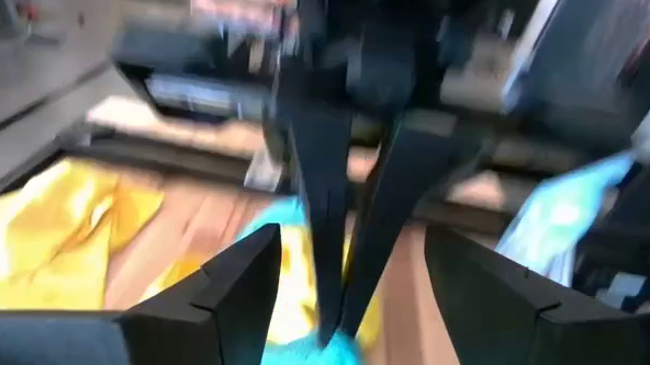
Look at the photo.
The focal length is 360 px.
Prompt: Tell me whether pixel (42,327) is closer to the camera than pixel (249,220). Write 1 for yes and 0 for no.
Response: 1

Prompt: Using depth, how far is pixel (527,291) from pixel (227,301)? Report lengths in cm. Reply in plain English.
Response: In the real scene, pixel (527,291) and pixel (227,301) are separated by 5.5 centimeters, point to point.

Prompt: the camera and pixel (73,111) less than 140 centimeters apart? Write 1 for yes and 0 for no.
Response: 0

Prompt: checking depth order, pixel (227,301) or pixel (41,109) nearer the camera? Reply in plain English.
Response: Measured from the camera, the closer of pixel (227,301) and pixel (41,109) is pixel (227,301).

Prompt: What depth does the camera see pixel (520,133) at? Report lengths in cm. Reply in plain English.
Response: From the viewpoint of this photo, pixel (520,133) is 13.0 centimeters away.

